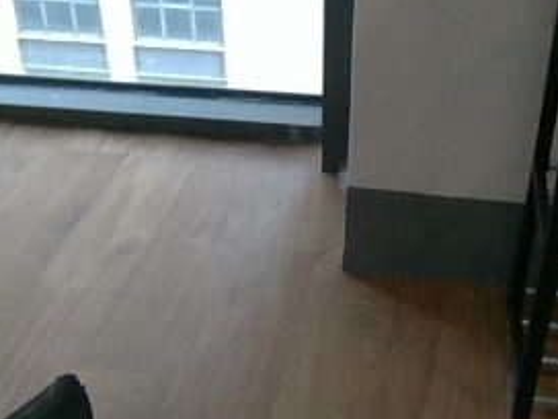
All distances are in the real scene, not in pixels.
Q1. How far off is the spot at (228, 374) from the spot at (288, 229)? Roughly is fine.
A1. It comes to 0.28m.

Q2. Need depth of the spot at (474, 284) from the camera. Roughly is fine.
A2. That's 0.96m.

Q3. Tell me the distance between the camera and the spot at (175, 245). Roughly is fine.
A3. Depth: 1.06m.

Q4. which one is more distant the spot at (228, 374) or the spot at (146, 231)
A4. The spot at (146, 231) is the more distant one.

Q5. The spot at (140, 146) is how far from the camera? Roughly is fine.
A5. Roughly 1.30m from the viewpoint.

